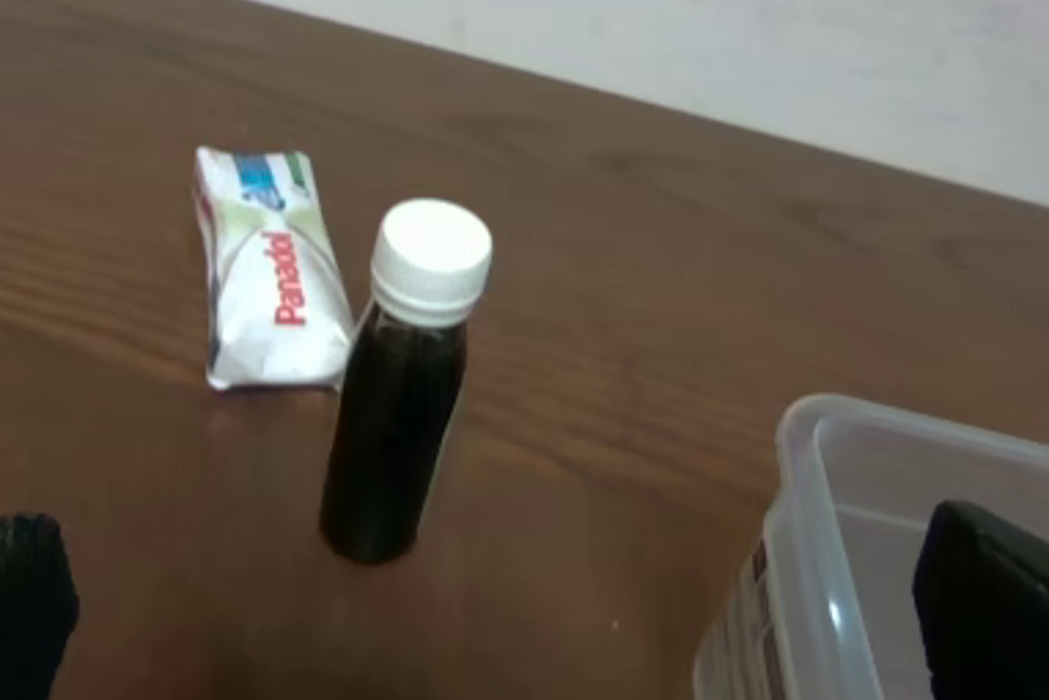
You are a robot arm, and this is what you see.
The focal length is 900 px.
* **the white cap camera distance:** 0.22 metres.
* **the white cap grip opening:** 0.03 metres.
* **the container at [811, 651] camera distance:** 0.16 metres.
